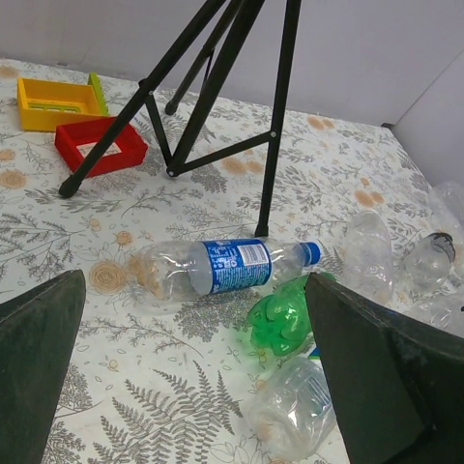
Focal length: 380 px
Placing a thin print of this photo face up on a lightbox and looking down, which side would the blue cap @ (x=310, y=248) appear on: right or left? Right.
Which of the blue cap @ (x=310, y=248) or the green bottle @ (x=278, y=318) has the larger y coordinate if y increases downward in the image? The green bottle.
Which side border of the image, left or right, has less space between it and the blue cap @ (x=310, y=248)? Right.
